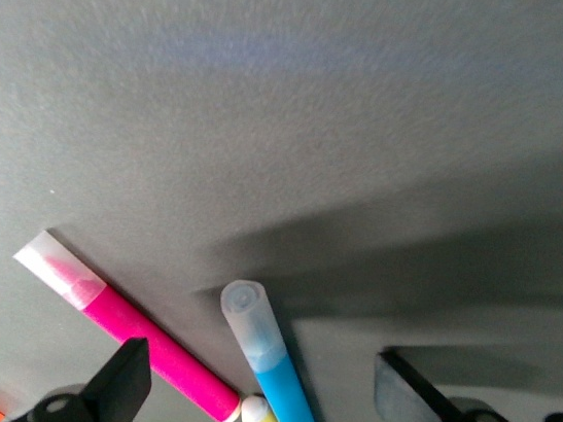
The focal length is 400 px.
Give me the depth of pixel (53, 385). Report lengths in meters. roughly 0.337 m
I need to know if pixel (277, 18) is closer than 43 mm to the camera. no
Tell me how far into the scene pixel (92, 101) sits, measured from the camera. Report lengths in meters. roughly 0.101 m
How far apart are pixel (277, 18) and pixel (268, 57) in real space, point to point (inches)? roughly 0.3 in
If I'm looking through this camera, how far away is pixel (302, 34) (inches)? roughly 2.8 in
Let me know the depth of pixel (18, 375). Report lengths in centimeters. roughly 36.1 cm
